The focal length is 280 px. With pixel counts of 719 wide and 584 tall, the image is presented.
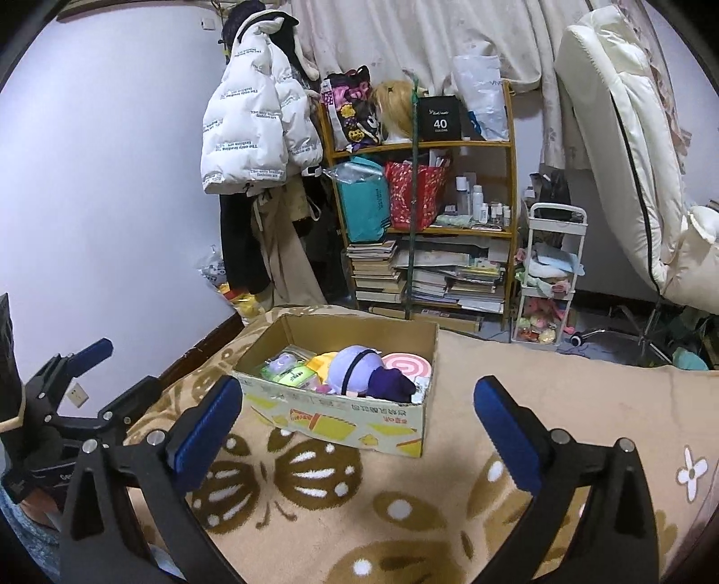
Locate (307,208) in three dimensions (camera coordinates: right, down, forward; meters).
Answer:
(-0.219, -0.385, 1.132)

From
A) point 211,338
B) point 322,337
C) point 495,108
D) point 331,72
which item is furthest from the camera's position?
point 211,338

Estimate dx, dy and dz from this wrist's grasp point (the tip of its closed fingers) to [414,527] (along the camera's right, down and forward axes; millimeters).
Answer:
(61, 215, 93)

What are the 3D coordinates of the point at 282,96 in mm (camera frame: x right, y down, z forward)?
(-266, -714, 765)

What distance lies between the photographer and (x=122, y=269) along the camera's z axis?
2.762ft

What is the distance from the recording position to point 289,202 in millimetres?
1084

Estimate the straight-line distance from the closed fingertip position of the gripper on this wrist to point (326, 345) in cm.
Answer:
31.1

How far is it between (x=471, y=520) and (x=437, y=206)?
3.293 ft

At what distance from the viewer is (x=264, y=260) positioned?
1141 mm

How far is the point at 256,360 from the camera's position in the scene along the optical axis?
0.370m

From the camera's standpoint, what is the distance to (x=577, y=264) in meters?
0.659

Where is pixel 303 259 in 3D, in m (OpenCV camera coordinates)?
(-0.234, -0.167, 1.164)

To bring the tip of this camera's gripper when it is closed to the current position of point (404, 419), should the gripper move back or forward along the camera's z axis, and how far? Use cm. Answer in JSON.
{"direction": "forward", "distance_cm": 12.9}

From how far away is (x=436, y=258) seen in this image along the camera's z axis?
1.067 meters

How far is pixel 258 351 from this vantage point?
14.82 inches

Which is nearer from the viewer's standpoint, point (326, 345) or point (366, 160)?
point (326, 345)

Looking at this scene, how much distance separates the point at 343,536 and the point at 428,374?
0.232 metres

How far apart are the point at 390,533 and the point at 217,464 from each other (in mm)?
257

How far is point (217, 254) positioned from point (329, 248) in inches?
20.86

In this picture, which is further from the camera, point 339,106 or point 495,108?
point 339,106

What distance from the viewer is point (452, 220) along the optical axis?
971 millimetres

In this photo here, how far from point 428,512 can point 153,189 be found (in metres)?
1.368

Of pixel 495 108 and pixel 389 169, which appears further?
pixel 389 169

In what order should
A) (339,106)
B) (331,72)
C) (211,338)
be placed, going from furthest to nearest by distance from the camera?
(211,338) > (331,72) > (339,106)

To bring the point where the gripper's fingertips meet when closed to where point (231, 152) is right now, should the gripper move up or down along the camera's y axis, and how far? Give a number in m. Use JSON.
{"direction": "up", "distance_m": 0.481}

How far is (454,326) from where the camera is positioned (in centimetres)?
114.1

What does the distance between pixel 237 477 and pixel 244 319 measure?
1.061 metres
